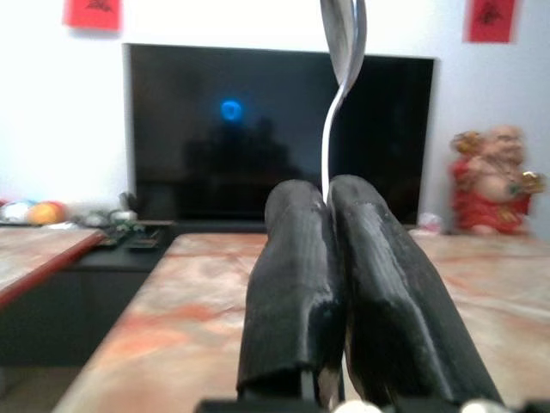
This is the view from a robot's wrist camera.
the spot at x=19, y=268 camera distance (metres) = 0.59
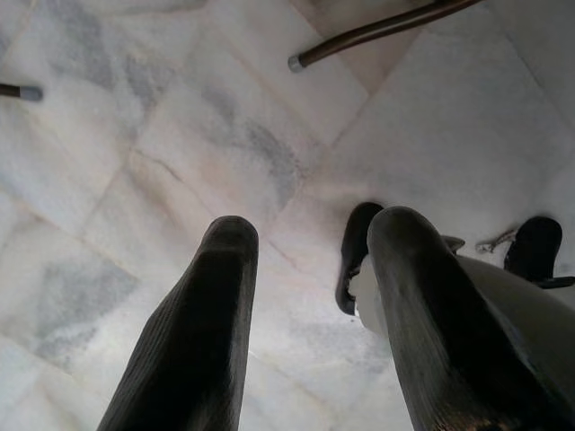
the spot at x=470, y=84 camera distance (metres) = 0.60
